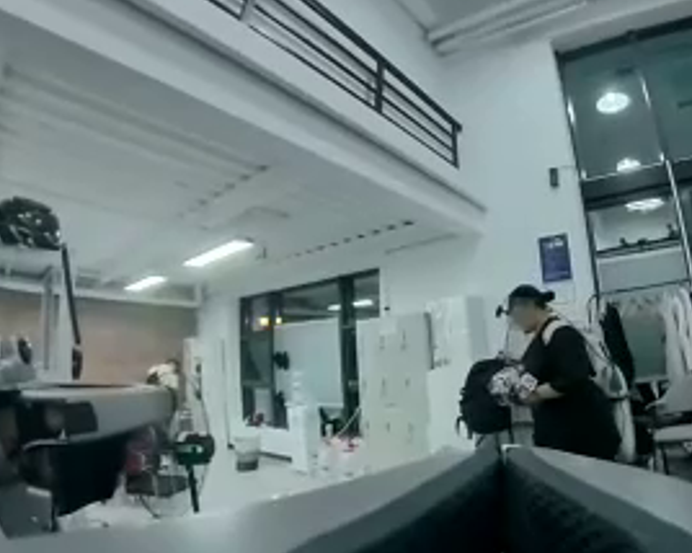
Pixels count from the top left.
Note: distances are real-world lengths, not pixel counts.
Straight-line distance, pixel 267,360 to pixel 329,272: 2.08m.
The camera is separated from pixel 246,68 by 2.13m.
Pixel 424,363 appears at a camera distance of 3.78m.
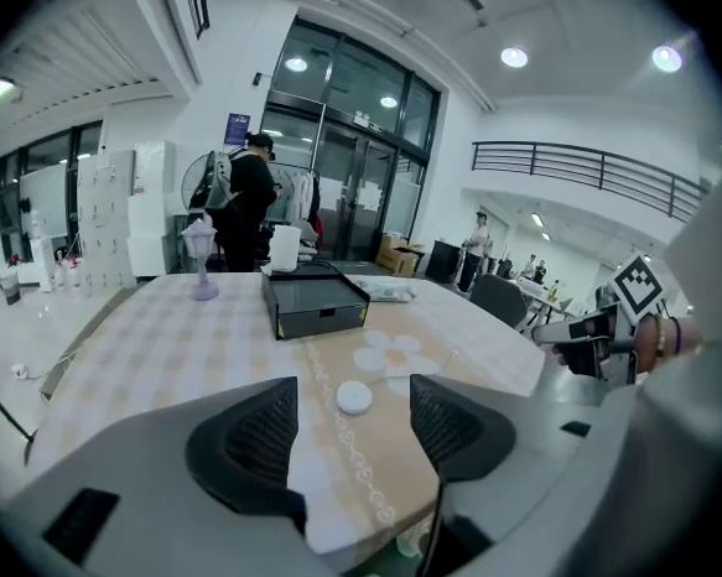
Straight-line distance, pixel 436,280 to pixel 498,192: 2.77m.
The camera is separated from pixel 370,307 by 0.55m.
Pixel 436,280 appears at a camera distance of 4.26m.
